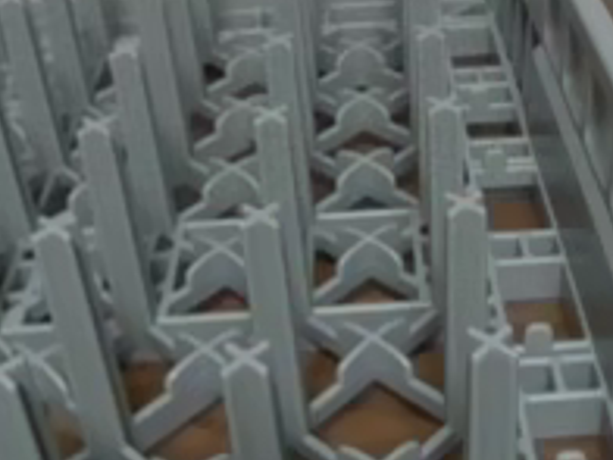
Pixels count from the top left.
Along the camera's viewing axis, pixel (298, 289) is 14 inches out.
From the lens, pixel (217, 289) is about 15 inches away.
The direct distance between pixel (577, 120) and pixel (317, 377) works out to 5 inches.
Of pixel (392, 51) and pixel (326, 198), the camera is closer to pixel (326, 198).
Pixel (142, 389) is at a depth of 13 inches.
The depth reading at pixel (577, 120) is 14 inches.
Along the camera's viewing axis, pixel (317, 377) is 13 inches out.
